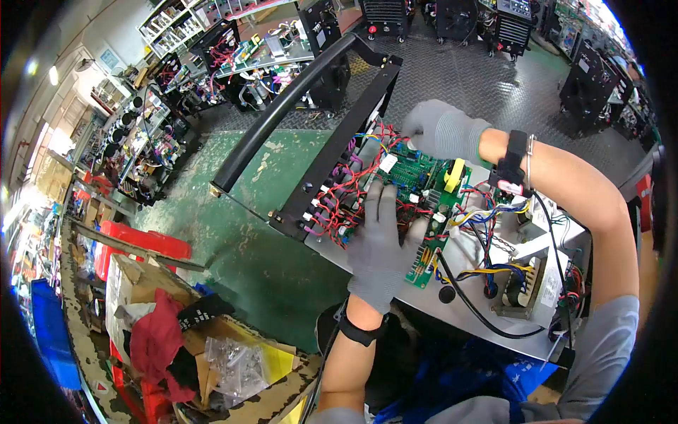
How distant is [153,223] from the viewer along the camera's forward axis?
3.856 ft

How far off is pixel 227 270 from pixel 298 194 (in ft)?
2.774

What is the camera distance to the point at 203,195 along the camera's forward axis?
1.094 m

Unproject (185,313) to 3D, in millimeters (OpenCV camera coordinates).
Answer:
(-369, 270, 388)

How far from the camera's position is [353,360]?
0.245 m

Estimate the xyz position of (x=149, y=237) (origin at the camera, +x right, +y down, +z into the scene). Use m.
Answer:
(-0.949, 0.176, 0.800)

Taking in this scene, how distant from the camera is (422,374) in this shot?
340mm

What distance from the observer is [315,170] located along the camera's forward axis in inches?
9.00

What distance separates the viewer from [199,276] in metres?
0.900

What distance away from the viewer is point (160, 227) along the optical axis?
1.120 metres

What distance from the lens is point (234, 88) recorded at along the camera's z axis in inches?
39.95

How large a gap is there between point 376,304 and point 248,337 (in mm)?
336

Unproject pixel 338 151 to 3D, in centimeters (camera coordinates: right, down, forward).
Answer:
(0.3, -5.6, 23.1)

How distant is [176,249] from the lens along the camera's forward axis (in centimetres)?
88.7

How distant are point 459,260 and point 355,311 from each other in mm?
201
